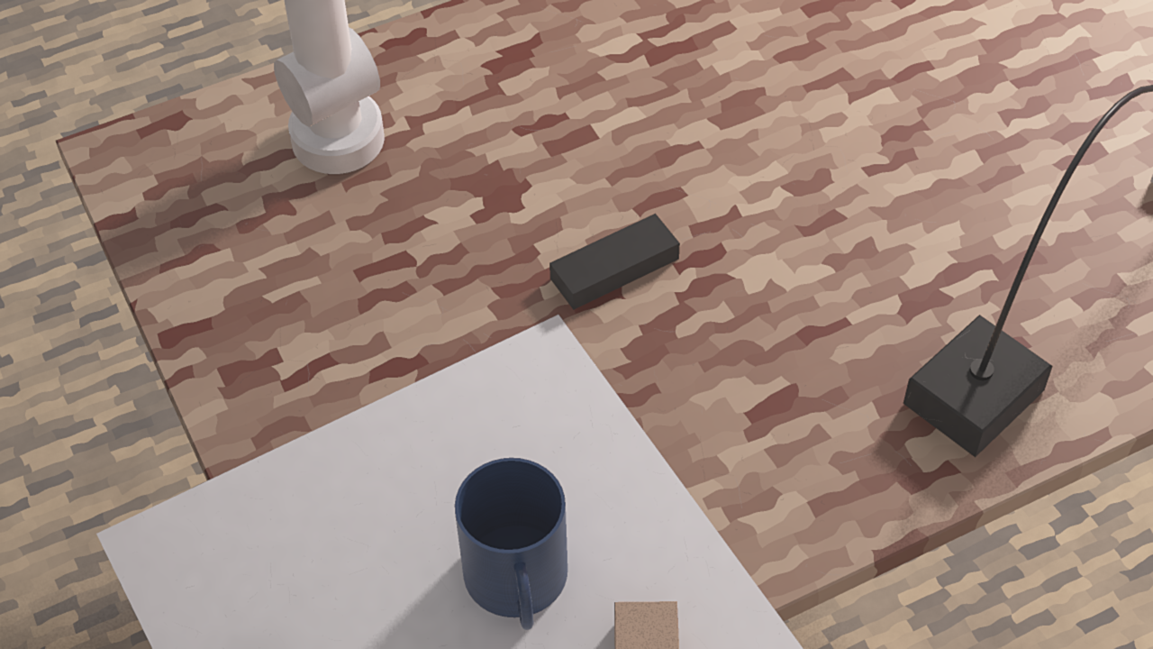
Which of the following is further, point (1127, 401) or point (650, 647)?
point (1127, 401)

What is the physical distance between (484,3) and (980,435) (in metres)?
0.75

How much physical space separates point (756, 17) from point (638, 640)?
30.86 inches

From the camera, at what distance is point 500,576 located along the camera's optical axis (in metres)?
1.46

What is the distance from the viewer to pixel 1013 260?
5.706 feet

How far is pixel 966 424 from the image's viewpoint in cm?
158.1

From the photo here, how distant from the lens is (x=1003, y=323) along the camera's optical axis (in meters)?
1.52

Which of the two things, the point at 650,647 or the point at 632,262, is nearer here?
the point at 650,647

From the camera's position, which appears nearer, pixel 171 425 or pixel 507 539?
pixel 507 539

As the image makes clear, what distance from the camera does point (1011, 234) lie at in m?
1.76

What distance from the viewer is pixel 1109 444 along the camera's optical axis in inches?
63.40

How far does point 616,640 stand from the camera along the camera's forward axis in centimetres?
145.5

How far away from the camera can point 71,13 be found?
3059 mm

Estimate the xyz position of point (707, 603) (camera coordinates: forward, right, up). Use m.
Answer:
(1.520, 0.112, -0.237)

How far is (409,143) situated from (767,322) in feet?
1.39

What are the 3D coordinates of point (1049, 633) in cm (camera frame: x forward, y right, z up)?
(233.3, 61.8, -40.3)

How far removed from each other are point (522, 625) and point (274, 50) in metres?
1.76

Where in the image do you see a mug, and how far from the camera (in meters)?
(512,521), 1.557 meters
